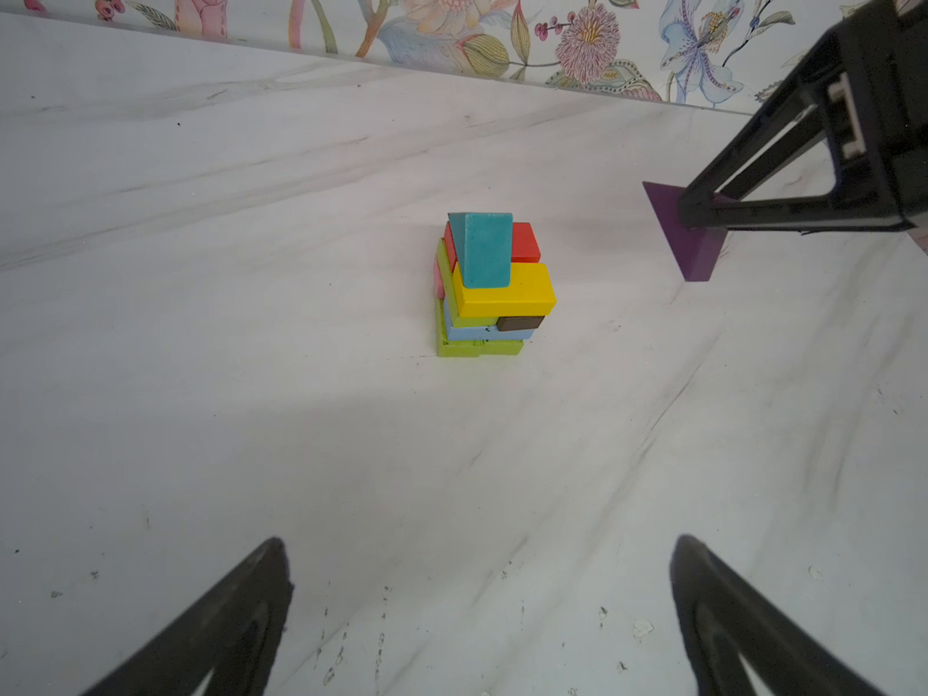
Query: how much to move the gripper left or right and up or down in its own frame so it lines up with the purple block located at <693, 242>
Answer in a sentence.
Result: To line the gripper up with the purple block located at <693, 242> in its own frame, it should move 0.12 metres right and 0.04 metres up.
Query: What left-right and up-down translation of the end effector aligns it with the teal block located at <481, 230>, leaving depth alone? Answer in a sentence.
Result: In the plane at right angles to the fingers, the tool must move to align with the teal block located at <481, 230> by 0.00 metres right and 0.04 metres up.
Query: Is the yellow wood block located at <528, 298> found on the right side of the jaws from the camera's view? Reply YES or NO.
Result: YES
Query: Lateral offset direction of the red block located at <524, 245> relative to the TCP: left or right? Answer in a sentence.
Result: Relative to my fingers, the red block located at <524, 245> is on my right.
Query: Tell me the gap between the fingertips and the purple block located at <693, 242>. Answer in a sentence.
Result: The distance separating the purple block located at <693, 242> from the fingertips is 0.19 metres.
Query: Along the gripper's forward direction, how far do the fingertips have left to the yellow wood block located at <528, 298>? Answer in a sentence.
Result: For the fingertips to be even with the yellow wood block located at <528, 298>, the arm must advance 0.16 metres.
